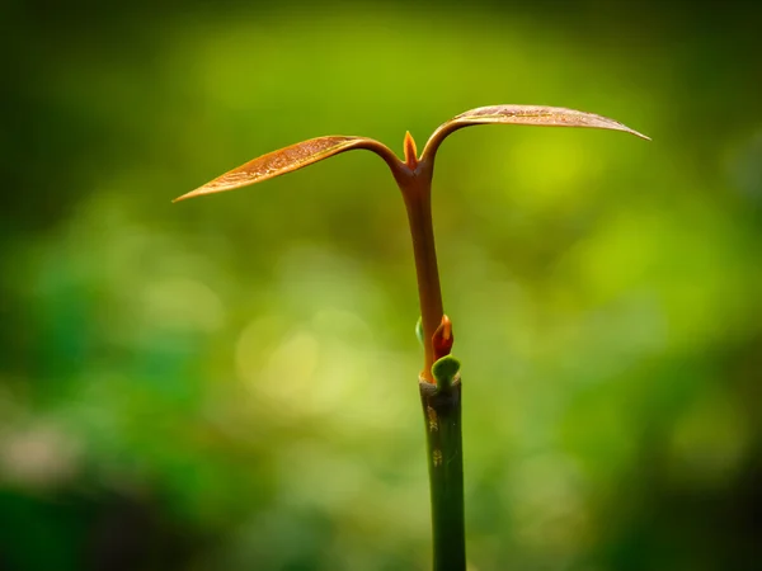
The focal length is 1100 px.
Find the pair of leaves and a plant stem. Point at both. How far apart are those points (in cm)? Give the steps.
Pair of leaves: pixel (431, 147), depth ≈ 15.0 cm
Plant stem: pixel (423, 258), depth ≈ 15.3 cm
Difference in the image plane ≈ 1.5 cm
Depth difference = 15.3 - 15.0 = 0.3 cm
Distance = √(difference in the image plane² + depth difference²) = √(1.5² + 0.3²) = 1.5 cm
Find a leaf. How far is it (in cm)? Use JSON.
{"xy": [523, 118], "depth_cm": 14.4}
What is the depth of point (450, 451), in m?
0.168
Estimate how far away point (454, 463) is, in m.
0.169
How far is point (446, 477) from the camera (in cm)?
17.0
